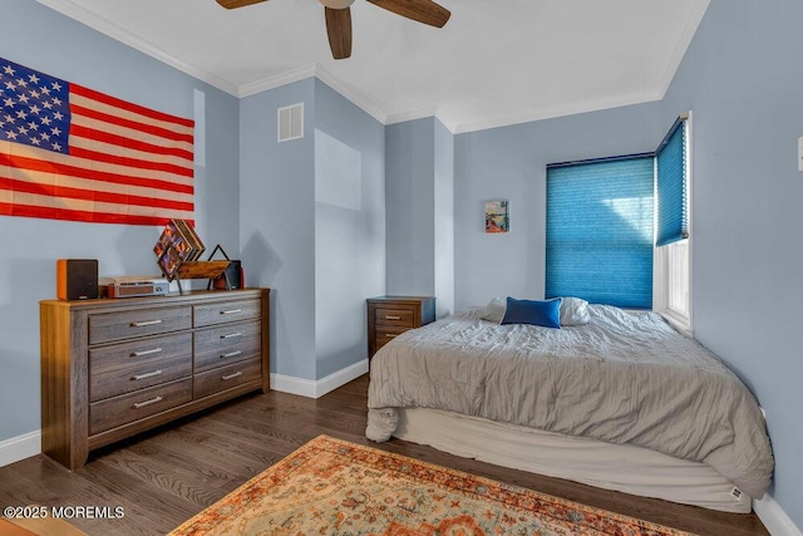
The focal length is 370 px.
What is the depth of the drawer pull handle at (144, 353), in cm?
231.6
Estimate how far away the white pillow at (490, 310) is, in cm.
330.3
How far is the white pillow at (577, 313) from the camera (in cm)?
309.8
